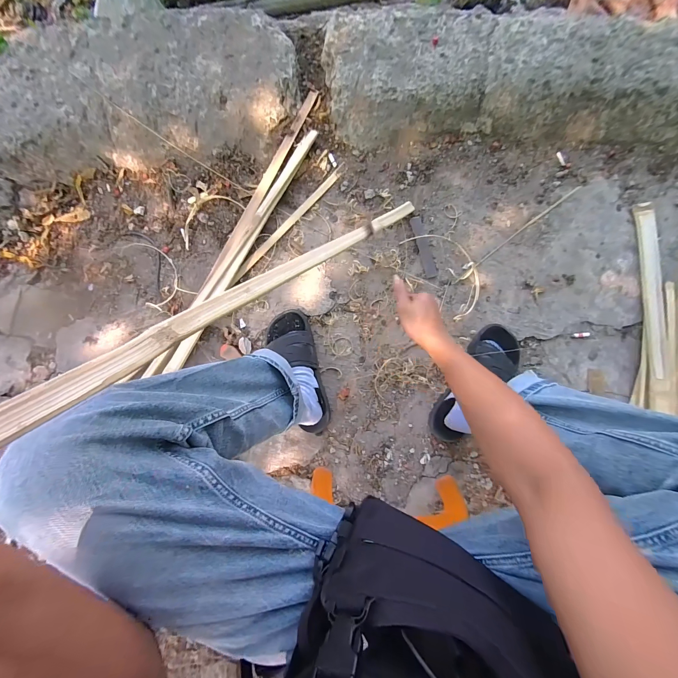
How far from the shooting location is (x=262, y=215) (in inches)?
27.94

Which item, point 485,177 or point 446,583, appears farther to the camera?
point 485,177

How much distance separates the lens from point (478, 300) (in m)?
0.713

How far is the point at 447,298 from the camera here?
2.357 feet

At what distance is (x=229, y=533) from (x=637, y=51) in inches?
43.77

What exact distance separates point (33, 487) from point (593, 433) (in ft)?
1.996

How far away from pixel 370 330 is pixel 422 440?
0.281m

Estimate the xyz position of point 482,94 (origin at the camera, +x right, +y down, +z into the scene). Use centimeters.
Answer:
(31.2, -53.2, 65.7)

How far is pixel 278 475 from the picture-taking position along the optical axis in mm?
688

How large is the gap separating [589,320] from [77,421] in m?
0.910

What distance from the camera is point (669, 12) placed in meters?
1.041

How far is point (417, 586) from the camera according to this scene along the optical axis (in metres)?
0.249

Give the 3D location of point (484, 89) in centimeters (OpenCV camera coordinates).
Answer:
(31.5, -53.8, 65.2)

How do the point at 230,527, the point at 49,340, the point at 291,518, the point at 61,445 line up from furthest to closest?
the point at 49,340 → the point at 291,518 → the point at 230,527 → the point at 61,445

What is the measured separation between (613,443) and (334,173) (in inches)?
29.15

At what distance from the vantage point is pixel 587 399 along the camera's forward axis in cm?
46.4

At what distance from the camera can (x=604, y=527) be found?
0.243 metres

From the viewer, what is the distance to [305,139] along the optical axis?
0.726m

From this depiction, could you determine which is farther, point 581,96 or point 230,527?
point 581,96

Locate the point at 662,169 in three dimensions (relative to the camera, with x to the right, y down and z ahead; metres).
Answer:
(0.742, -0.389, 0.694)

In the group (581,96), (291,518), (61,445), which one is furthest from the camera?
(581,96)

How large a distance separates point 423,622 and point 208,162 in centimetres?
90.6

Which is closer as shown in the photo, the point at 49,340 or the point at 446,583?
the point at 446,583
